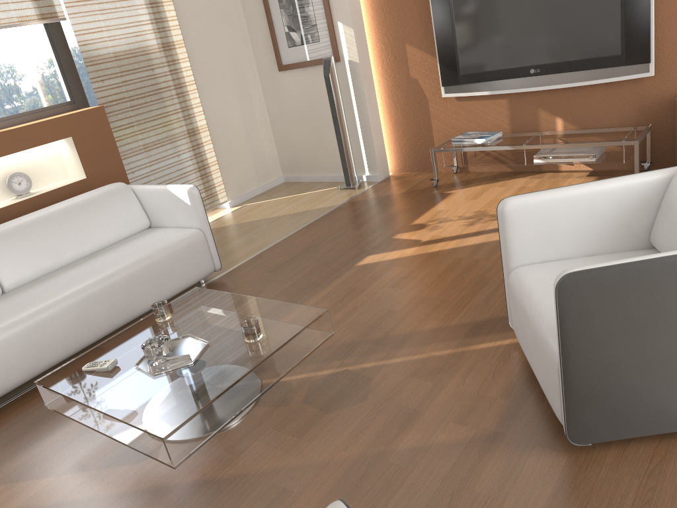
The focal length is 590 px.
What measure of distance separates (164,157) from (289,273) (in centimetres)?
193

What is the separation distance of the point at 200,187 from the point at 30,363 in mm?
2643

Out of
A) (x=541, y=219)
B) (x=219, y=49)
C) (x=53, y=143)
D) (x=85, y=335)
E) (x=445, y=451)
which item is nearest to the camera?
(x=445, y=451)

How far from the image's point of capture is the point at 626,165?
437 cm

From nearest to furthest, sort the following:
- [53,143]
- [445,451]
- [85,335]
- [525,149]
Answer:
[445,451] < [85,335] < [53,143] < [525,149]

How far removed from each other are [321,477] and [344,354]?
79 cm

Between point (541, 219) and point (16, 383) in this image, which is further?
point (16, 383)

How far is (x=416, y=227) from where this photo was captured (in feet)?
13.5

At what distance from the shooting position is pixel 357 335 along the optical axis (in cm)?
289

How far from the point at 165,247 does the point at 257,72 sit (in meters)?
2.83

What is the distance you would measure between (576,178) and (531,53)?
991 millimetres

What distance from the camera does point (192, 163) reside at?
5240 millimetres

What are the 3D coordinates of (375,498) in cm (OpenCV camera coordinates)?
(12, 79, 189)

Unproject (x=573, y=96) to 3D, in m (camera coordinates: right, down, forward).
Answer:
(1.76, -1.18, 4.39)

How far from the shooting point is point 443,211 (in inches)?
170

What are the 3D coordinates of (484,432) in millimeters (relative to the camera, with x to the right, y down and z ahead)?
(516, 631, 2075)

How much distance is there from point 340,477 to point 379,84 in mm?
4065

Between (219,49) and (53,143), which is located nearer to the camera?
(53,143)

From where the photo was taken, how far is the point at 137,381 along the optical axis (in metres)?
2.29

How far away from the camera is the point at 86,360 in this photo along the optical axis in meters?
2.54

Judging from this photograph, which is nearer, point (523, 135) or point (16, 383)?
point (16, 383)

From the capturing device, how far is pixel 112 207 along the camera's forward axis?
155 inches

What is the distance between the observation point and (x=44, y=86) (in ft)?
14.6
